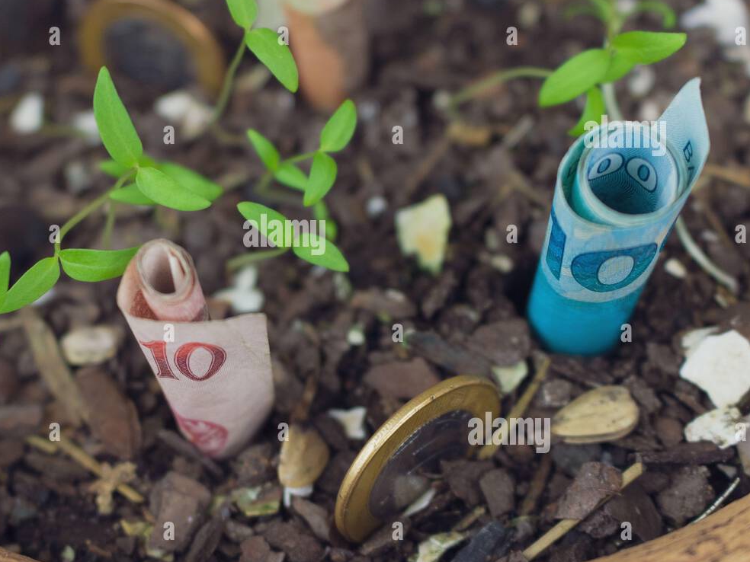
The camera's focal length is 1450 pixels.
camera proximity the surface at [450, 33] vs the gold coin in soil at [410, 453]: The gold coin in soil at [410, 453].
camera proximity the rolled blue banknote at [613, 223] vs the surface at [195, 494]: The rolled blue banknote at [613, 223].
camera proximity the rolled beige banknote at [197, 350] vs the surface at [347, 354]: The rolled beige banknote at [197, 350].
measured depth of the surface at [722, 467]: 0.196 metres.
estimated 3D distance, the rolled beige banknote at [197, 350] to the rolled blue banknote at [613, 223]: 0.054 metres.
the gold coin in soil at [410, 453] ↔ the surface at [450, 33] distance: 0.093 metres.
